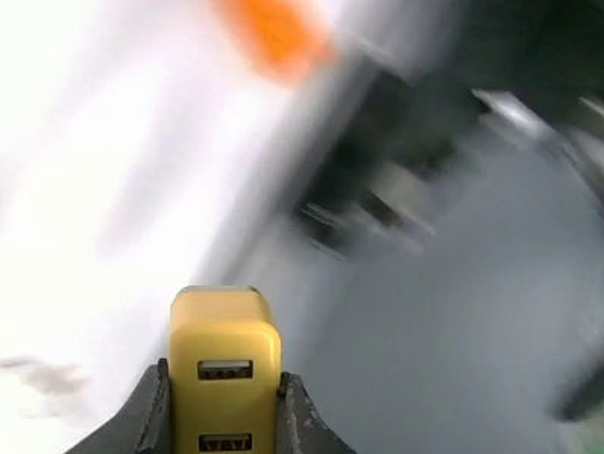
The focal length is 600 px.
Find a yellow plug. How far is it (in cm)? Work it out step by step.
Position in the image: (225, 386)
Edges: (170, 384), (279, 384)
Span in the image = 279 − 170 = 109 px
Physical span ≈ 2.4 cm
Depth = focal length × physical span / span in the image = 600 × 2.4 / 109 = 13.2 cm
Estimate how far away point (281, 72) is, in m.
0.518
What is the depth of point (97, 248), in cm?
41.6
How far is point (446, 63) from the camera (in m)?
0.171
